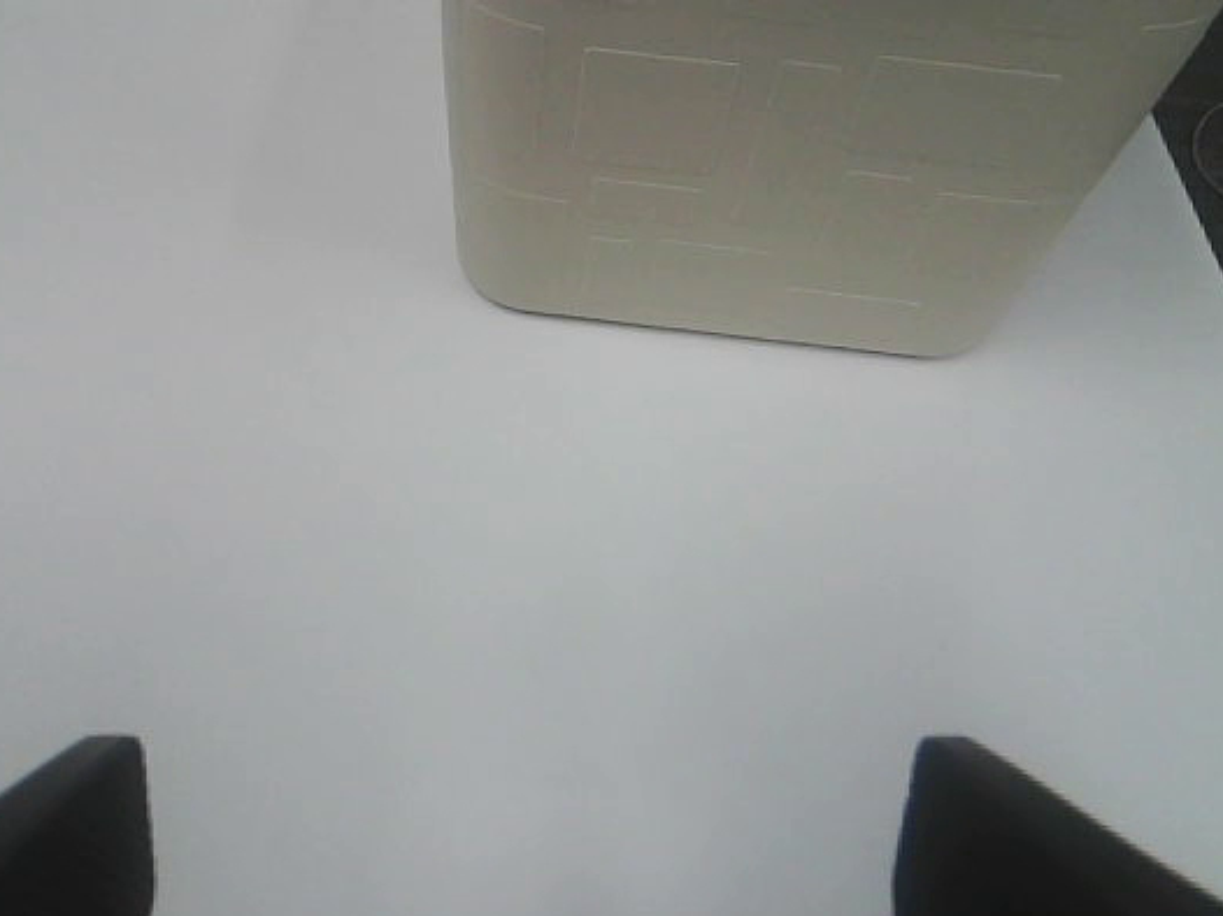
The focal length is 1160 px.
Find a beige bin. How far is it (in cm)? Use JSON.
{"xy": [805, 163], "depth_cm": 38.1}
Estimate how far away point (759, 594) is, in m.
0.399
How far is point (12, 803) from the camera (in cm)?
9.9
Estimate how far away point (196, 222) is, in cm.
50.3
